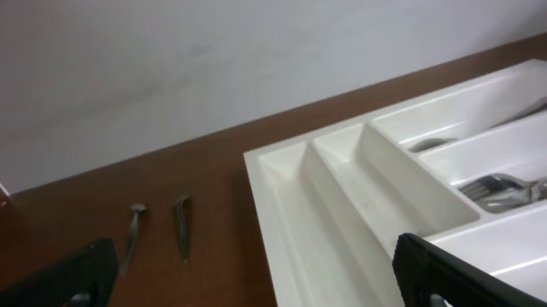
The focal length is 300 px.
1. How far is the fork seen at <497, 182> displaced sideways from the gripper fingers? [mm] Digits only. Count right as positive.
245
2. If we only count the gripper's forward direction, how far is the fork seen at <497, 182> from the fingertips? [mm] Digits only.
182
